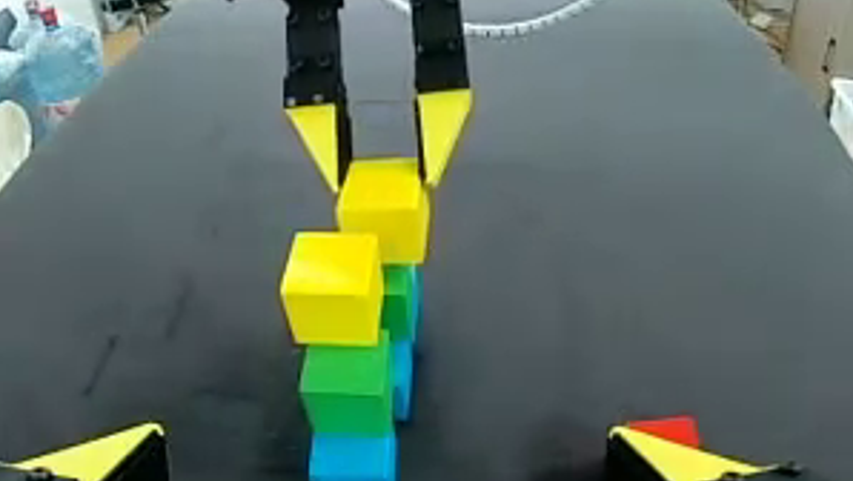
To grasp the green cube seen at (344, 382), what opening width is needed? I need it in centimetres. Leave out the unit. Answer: 3.1
